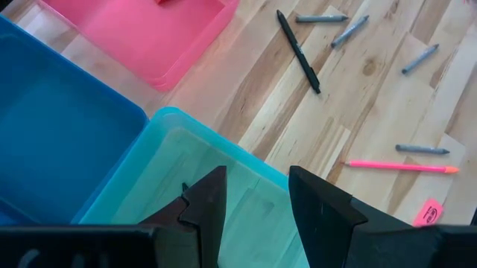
1. Which direction, right or left, do you sweep the pink eraser near (x=433, y=208) to get it closer to the gripper, as the camera sees it?
left
2. From the camera's viewpoint, would 'go left of the pink eraser near (x=433, y=208)' be a good hint for finding the pink pencil near (x=355, y=163)?
yes
3. Cutting the print down the middle and keeping only the right piece, would you still have most of the pink pencil near (x=355, y=163)?
yes
